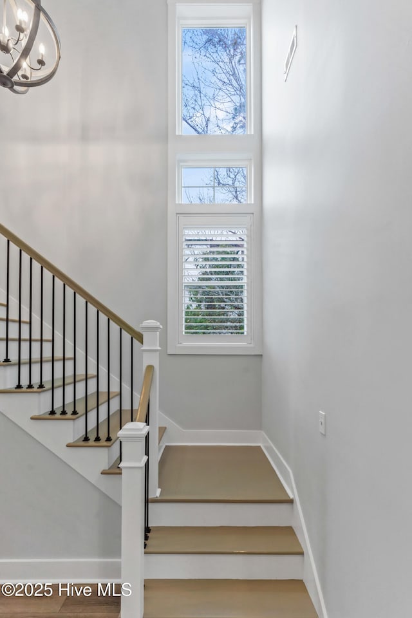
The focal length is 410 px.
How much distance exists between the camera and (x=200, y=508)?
106 inches

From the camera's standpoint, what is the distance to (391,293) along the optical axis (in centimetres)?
129

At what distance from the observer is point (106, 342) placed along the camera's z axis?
4.03 metres

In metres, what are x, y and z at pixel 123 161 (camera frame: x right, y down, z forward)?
(-0.83, -1.48, 4.08)

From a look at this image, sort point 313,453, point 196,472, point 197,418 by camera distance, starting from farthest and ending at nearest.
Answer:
point 197,418, point 196,472, point 313,453

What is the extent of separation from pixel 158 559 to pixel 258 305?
93.4 inches

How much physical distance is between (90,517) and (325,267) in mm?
2238

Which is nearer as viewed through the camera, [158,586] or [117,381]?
[158,586]

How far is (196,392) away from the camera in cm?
400

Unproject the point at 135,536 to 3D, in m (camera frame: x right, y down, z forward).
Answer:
(-0.35, 1.15, 2.04)

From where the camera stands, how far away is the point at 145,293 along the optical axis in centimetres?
406

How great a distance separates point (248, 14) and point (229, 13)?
19cm

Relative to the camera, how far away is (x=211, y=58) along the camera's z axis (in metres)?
4.31

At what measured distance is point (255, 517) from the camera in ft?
8.80

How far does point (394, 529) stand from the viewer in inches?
49.0

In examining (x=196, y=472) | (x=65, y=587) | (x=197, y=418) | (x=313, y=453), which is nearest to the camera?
(x=313, y=453)

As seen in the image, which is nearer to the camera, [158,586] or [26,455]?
[158,586]

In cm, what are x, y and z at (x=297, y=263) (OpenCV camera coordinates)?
(58, -29, 259)

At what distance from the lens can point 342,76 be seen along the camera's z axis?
1724mm

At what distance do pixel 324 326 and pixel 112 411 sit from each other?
2.32m

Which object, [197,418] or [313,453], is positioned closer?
[313,453]

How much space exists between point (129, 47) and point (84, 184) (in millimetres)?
1458

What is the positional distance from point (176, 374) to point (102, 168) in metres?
2.19
